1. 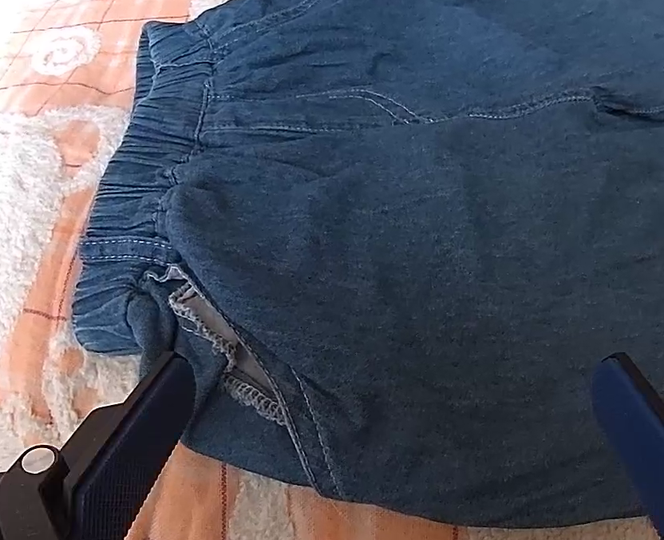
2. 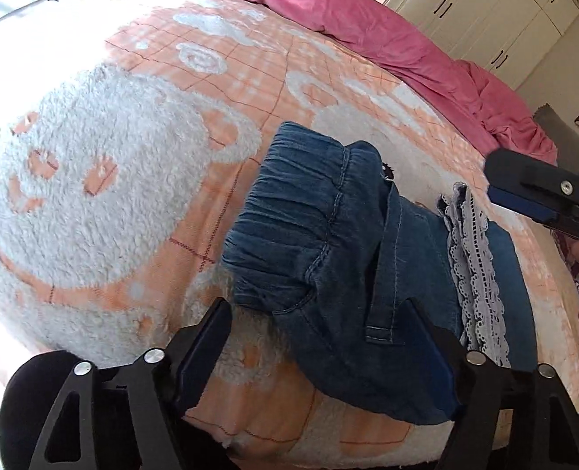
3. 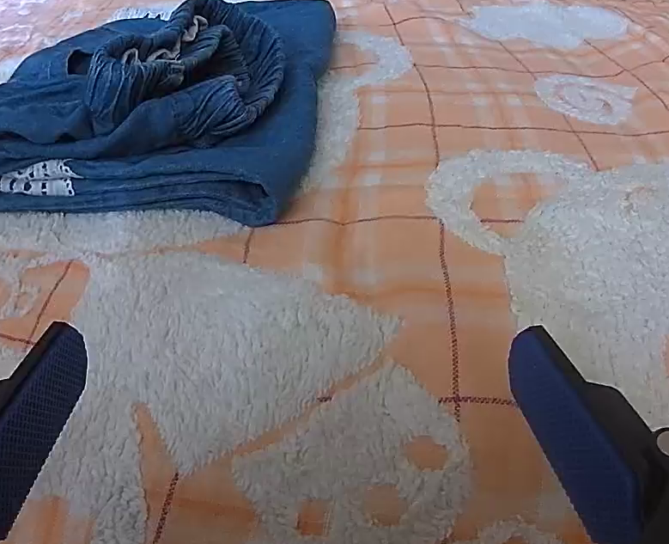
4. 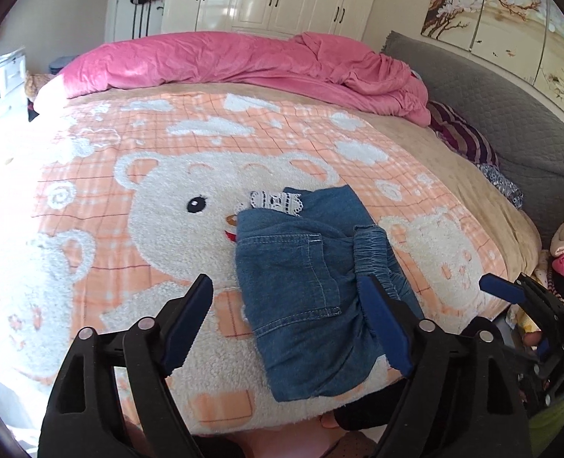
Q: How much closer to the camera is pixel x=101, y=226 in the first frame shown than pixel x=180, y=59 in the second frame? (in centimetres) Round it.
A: 6
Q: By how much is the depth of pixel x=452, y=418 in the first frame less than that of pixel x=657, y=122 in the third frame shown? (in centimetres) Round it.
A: 11
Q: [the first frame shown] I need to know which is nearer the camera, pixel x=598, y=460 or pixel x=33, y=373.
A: pixel x=598, y=460
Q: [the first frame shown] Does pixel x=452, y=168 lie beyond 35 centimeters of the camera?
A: nope
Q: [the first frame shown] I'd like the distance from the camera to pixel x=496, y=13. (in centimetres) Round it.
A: 29
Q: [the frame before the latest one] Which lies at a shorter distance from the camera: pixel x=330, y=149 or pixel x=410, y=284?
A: pixel x=410, y=284
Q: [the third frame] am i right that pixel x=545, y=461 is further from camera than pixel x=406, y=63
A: nope
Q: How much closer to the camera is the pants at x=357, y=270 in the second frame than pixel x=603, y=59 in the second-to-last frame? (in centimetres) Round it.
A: 21
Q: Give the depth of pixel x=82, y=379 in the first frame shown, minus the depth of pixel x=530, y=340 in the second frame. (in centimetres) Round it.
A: -3
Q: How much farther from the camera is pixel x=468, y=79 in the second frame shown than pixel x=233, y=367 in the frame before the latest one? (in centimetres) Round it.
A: 56
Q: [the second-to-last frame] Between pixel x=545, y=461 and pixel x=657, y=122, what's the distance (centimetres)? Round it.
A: 22
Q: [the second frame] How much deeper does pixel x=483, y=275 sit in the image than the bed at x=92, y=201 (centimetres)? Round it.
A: 7
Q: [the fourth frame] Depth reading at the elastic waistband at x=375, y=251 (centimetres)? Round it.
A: 20
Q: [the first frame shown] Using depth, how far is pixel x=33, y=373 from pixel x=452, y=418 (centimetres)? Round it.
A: 16
